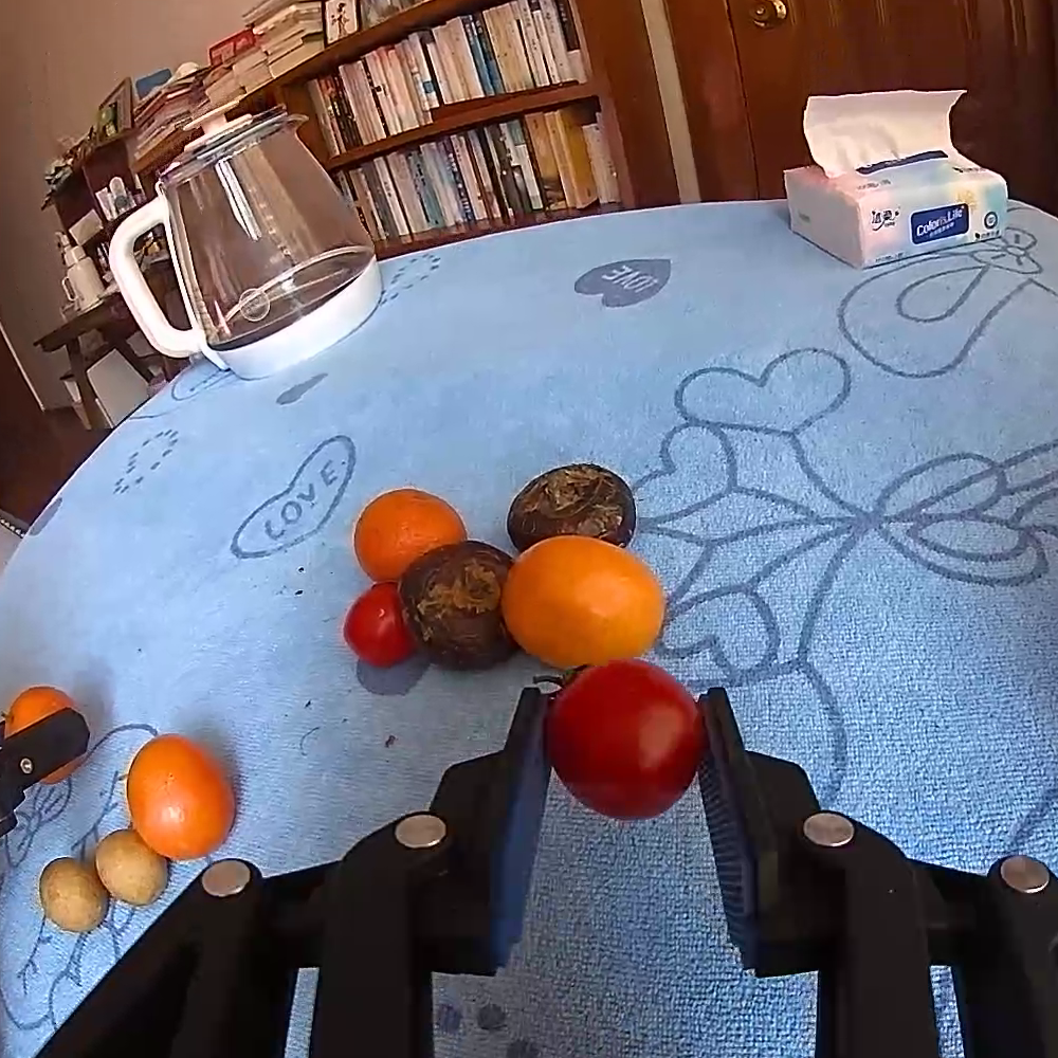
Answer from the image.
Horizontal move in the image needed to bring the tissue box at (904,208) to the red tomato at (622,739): left.
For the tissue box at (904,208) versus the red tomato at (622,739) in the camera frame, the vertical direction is up.
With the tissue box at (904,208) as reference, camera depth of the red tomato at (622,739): closer.
